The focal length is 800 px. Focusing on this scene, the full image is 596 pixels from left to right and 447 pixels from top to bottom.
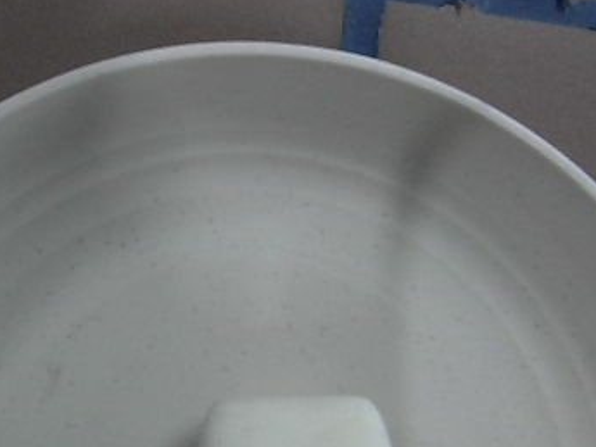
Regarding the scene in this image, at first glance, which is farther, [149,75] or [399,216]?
[399,216]

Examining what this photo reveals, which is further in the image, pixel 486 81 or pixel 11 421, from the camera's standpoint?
pixel 486 81

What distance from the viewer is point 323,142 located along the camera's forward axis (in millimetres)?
174

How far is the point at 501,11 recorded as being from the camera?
0.20 meters

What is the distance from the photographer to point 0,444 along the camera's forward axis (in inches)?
6.70

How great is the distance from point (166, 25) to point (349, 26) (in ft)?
0.14

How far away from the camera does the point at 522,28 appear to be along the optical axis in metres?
0.20

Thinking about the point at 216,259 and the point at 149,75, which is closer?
the point at 149,75

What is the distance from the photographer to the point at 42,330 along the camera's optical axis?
0.17m

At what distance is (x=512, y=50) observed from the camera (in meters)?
0.20

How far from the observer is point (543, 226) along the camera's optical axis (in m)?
0.17

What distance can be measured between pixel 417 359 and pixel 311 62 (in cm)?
7.0

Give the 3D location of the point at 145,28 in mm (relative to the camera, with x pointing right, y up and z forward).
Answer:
(-36, 46, 186)

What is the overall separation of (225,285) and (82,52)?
0.210ft

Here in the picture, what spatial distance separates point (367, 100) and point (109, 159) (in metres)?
0.06

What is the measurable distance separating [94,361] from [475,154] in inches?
3.67

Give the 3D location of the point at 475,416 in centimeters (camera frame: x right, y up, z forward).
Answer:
(3.9, -4.3, 18.4)

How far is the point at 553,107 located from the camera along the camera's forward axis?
196 millimetres

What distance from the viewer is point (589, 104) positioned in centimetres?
19.8

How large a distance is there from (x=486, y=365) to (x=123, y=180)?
90mm

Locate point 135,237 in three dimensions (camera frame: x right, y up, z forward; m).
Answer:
(-0.036, -0.003, 0.176)
